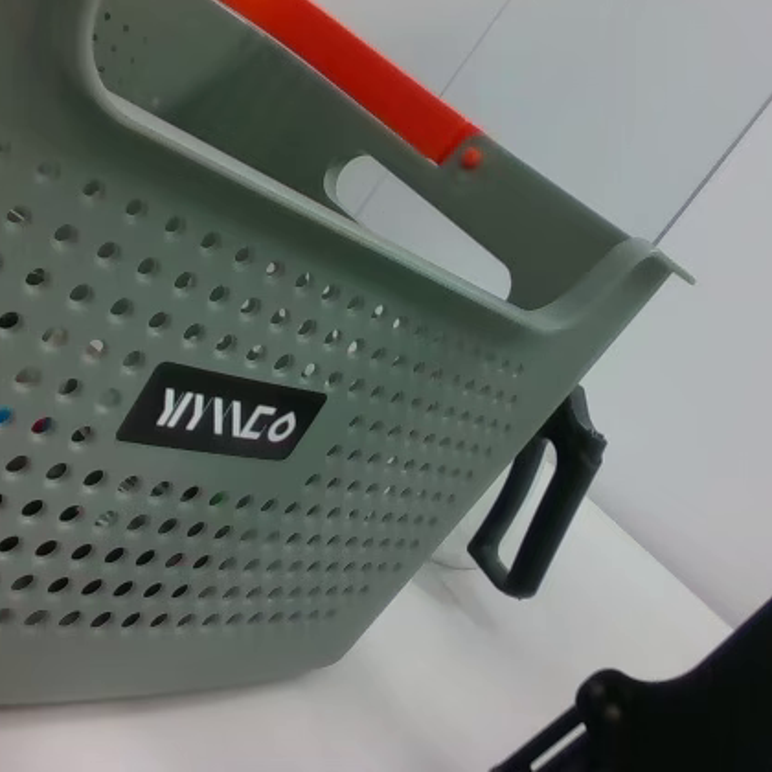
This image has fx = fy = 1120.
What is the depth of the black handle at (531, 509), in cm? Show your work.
Real size ≈ 10.0 cm
Endpoints: (494, 583), (586, 403)
Apparent size = sqrt((586 - 494)^2 + (583 - 403)^2) = 202 px
Distance from the camera = focal length * real size / apparent size = 1120 * 10.0 / 202 = 55.4 cm
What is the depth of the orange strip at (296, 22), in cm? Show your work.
Real size ≈ 2.1 cm
Endpoints: (282, 42), (311, 4)
Apparent size = sqrt((311 - 282)^2 + (42 - 4)^2) = 48 px
Distance from the camera = focal length * real size / apparent size = 1120 * 2.1 / 48 = 49.0 cm
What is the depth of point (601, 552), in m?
0.830
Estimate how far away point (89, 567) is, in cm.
26.5
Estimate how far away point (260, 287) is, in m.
0.242
